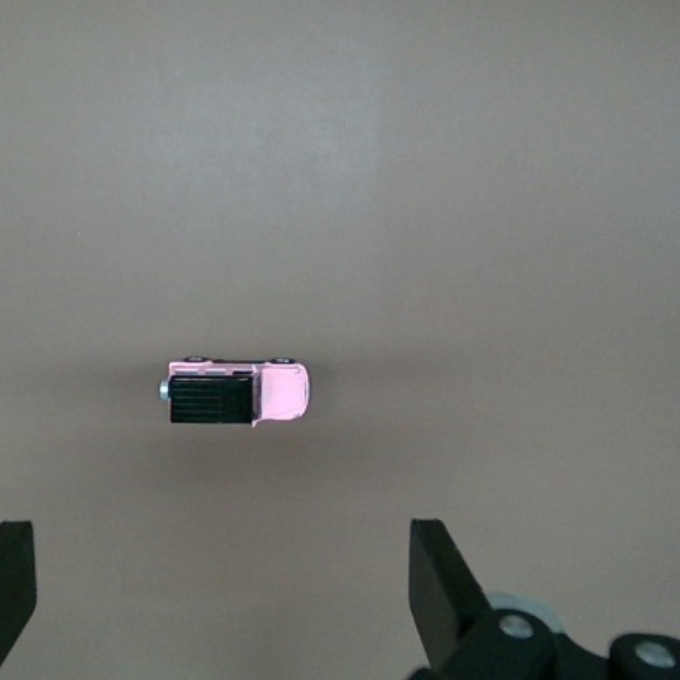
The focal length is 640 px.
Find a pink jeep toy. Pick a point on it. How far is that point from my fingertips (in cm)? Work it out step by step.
Where the fingertips would meet: pixel (223, 533), depth ~ 16.4 cm
Pink jeep toy: pixel (204, 391), depth ~ 54.9 cm
Ahead = object depth - fingertip depth = 54.9 - 16.4 = 38.5 cm
Right of the fingertips ~ -4.0 cm
Down from the fingertips ~ 2.3 cm
Total distance = sqrt(ahead**2 + right**2 + down**2) = sqrt(38.5**2 + (-4.0)**2 + 2.3**2) = 38.8 cm
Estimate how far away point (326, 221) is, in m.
0.587
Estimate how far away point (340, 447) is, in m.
0.605
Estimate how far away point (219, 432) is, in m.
0.603
